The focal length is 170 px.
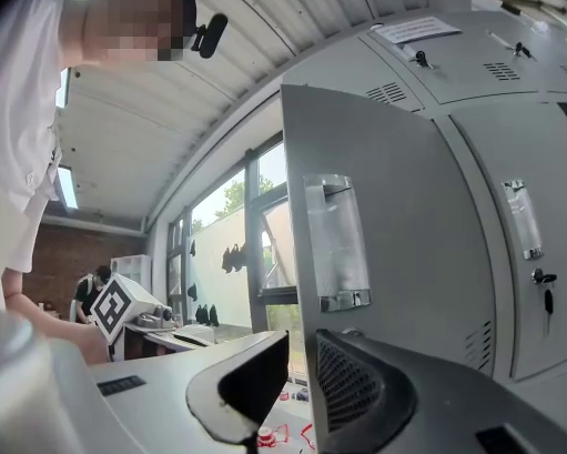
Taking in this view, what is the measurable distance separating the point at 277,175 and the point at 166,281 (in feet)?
9.80

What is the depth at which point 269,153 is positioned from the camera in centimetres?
171.7

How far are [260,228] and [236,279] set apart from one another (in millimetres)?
575

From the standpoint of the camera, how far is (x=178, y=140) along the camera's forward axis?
6.071 ft

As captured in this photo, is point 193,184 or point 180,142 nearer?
point 180,142

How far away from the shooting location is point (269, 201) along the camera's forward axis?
1.50 m

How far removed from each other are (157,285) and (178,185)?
190.6 cm

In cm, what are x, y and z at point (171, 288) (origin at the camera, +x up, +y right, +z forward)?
(-107.0, -211.0, 271.6)

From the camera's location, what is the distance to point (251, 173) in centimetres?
170.6

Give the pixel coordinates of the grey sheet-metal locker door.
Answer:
(412, 188)

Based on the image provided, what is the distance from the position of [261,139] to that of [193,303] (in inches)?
89.86

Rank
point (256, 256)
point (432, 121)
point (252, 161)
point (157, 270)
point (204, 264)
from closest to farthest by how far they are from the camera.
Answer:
point (432, 121) < point (256, 256) < point (252, 161) < point (204, 264) < point (157, 270)

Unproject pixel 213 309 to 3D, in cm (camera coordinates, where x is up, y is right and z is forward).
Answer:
(-95.2, -85.2, 179.0)

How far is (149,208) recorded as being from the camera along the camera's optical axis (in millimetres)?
3054

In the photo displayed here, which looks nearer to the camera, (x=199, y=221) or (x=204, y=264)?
(x=204, y=264)

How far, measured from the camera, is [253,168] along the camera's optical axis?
5.717 feet

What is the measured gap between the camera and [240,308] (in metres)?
1.52

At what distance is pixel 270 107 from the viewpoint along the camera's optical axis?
4.457 feet
